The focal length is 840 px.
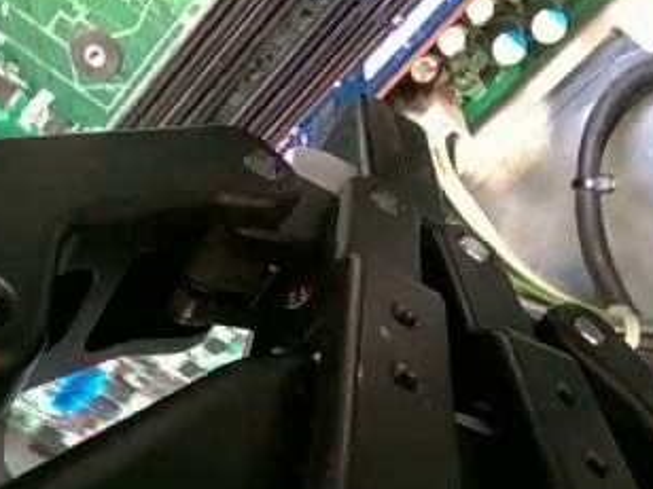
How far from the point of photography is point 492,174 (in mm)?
225

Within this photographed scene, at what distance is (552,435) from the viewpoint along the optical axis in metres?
0.086

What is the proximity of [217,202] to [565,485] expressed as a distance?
5.0 cm

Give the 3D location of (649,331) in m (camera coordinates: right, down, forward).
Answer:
(0.065, 0.017, 0.169)

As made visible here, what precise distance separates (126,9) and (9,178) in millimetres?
116

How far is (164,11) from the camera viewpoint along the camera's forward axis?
0.620 feet

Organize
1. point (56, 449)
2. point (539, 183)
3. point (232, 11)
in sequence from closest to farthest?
point (232, 11)
point (539, 183)
point (56, 449)

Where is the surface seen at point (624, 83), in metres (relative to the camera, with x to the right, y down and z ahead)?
(0.073, -0.039, 0.201)

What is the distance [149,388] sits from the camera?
0.250m

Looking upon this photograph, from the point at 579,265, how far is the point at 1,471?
7.77 inches

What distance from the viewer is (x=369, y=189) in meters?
0.119

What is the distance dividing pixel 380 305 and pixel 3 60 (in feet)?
0.468

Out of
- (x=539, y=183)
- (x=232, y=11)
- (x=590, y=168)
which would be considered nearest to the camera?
(x=232, y=11)

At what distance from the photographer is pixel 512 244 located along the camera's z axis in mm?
238

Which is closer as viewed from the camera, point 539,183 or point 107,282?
point 107,282

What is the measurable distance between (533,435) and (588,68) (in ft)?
0.464

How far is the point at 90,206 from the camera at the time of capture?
8.7 centimetres

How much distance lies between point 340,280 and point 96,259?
0.088 ft

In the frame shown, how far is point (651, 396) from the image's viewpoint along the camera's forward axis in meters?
0.109

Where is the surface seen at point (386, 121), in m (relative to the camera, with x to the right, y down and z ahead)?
(0.011, -0.022, 0.149)

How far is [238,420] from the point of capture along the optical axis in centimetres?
7.9

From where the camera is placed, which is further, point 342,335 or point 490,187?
point 490,187

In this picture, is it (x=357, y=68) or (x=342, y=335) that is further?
(x=357, y=68)
